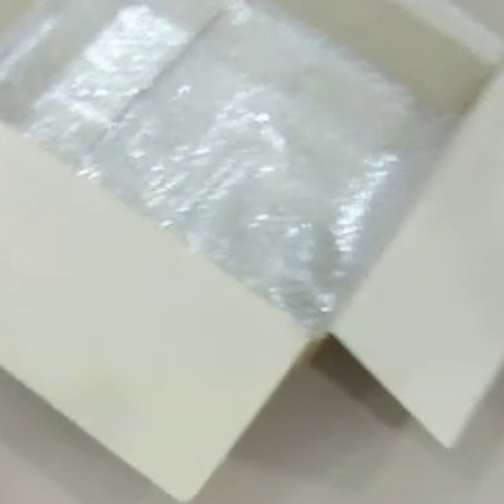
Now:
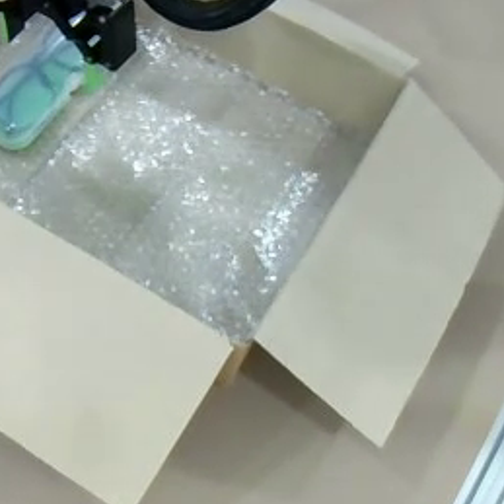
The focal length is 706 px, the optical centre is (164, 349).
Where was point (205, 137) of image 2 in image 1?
[284, 107]
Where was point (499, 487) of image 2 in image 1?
out of view
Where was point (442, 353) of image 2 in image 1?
out of view
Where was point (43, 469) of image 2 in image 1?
[97, 446]
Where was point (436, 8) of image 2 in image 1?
out of view
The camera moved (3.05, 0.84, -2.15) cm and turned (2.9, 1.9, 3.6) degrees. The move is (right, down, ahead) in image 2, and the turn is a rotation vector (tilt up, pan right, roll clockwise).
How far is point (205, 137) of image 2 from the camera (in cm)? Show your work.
Same point in image 1: (284, 107)
Lens distortion: too large to triangulate
Depth by eye ≈ 57.0 cm
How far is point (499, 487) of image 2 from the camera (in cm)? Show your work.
Same point in image 1: out of view, so can't triangulate
Depth by eye ≈ 63.8 cm
